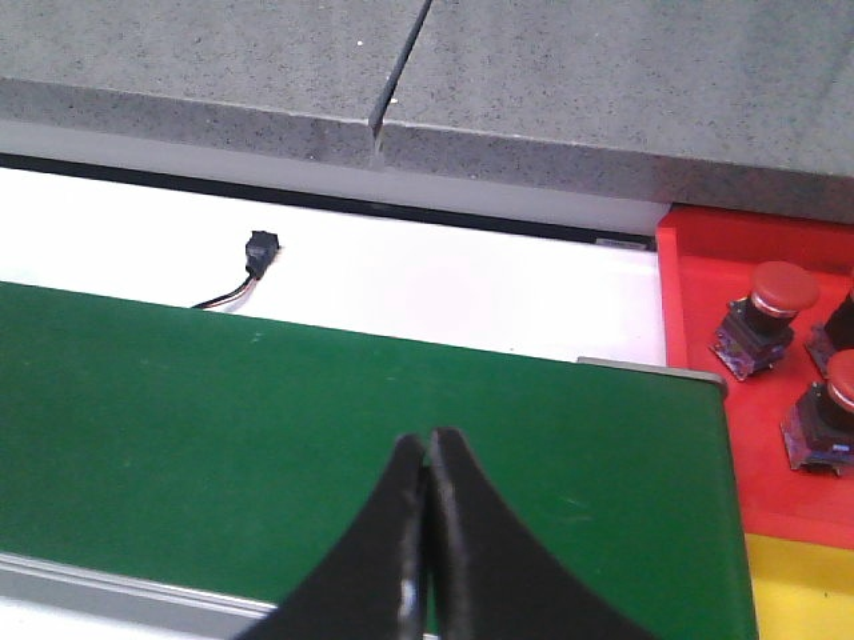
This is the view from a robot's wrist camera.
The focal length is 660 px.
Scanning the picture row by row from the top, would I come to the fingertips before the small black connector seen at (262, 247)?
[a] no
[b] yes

a

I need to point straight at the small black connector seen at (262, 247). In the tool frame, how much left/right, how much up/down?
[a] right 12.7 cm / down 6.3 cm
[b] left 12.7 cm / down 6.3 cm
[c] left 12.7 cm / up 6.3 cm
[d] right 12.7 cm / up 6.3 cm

b

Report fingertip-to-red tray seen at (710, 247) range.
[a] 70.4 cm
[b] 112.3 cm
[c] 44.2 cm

c

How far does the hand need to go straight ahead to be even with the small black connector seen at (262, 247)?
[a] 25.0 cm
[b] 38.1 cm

b

